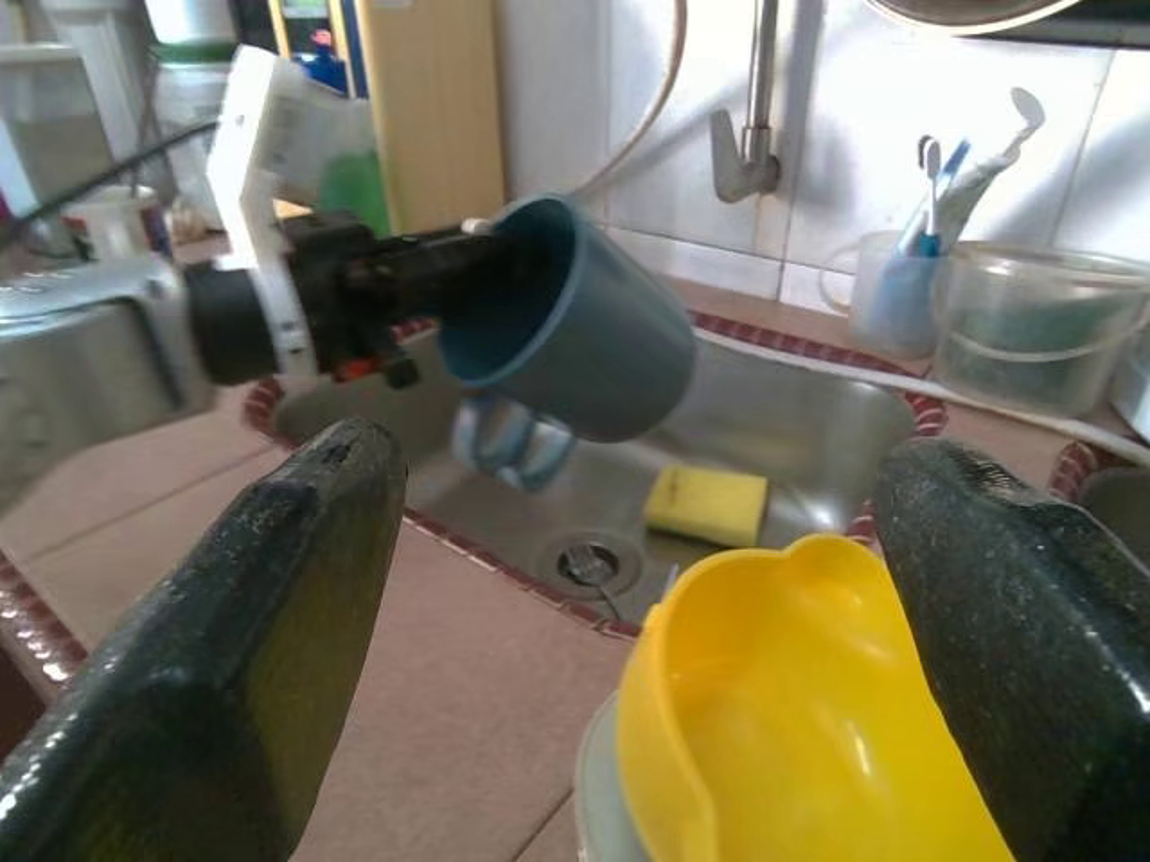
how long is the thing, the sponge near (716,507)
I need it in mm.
96 millimetres

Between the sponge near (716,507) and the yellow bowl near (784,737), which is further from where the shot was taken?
the sponge

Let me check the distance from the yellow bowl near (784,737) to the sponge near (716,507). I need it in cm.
39.8 centimetres

